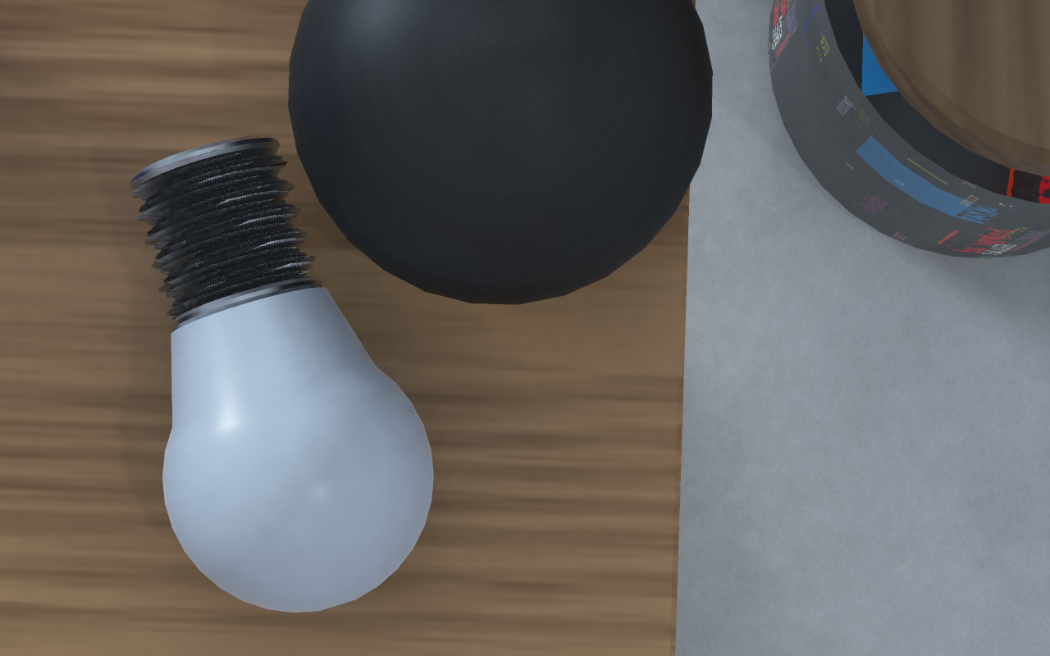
**Depth estimate for the ball at (500, 134), please. In m, please. A rough figure will do. Number only.**
0.38

**Give me the range from the camera to the bulb at (273, 395). In m, please. A rough figure will do. Number only.**
0.40

**In this image, which is closer: the spot at pixel (201, 227) or the spot at pixel (696, 612)?**
spot at pixel (201, 227)

**Quick one: depth of the spot at pixel (390, 566), in m? A rough figure will do. Number only.**
0.41

**For this image, determine the depth of the spot at pixel (421, 618). In m, please. A rough figure will do. Number only.**
0.44

**What depth does the camera see the spot at pixel (975, 389) at, in m? A rough figure will do. Number only.**
0.52

**Distance from camera to the spot at pixel (688, 571): does it exceed 0.8 m? (Y/N)**
N

